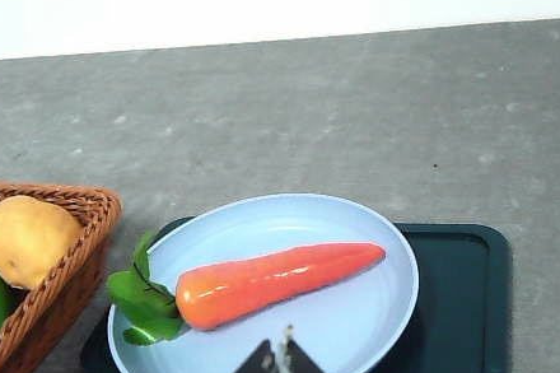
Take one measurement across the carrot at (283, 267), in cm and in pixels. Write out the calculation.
True span: about 12.1 cm
Edges: (177, 308), (350, 243)
Apparent span = sqrt((350 - 177)^2 + (308 - 243)^2) = 185 px
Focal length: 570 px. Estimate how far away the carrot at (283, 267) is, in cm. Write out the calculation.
Distance = focal length * true span / apparent span = 570 * 12.1 / 185 = 37.3 cm
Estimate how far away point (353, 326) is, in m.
0.356
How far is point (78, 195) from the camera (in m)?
0.440
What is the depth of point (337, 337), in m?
0.352
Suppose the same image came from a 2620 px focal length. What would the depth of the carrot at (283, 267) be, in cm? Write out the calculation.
Distance = focal length * true span / apparent span = 2620 * 12.1 / 185 = 171.4 cm
